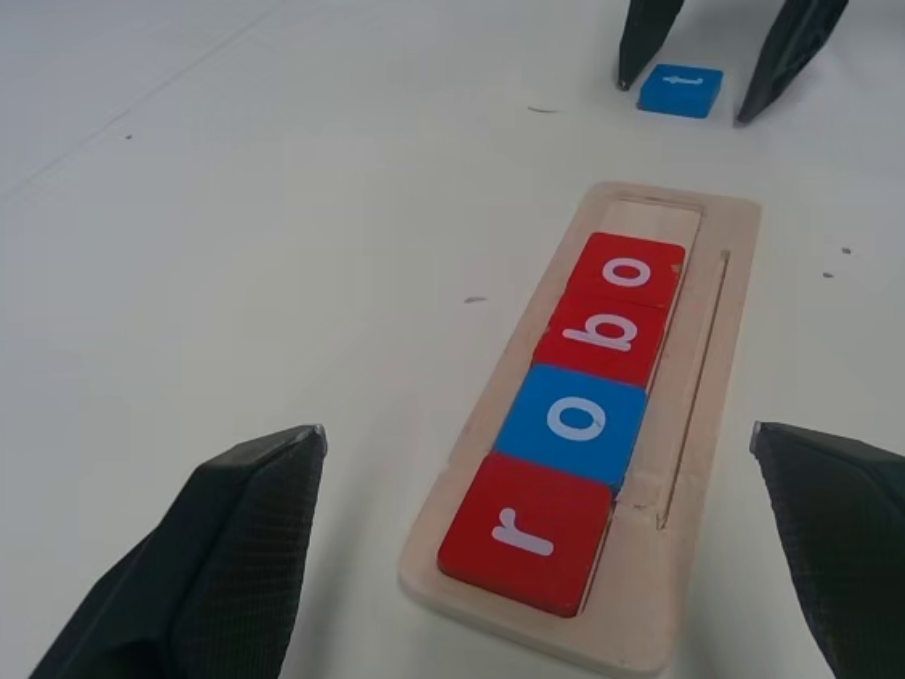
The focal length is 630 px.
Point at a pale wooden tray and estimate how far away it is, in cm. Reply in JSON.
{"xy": [623, 633], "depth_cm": 11.6}
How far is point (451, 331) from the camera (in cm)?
18.3
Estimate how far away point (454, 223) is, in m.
0.219
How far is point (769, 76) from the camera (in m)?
0.252
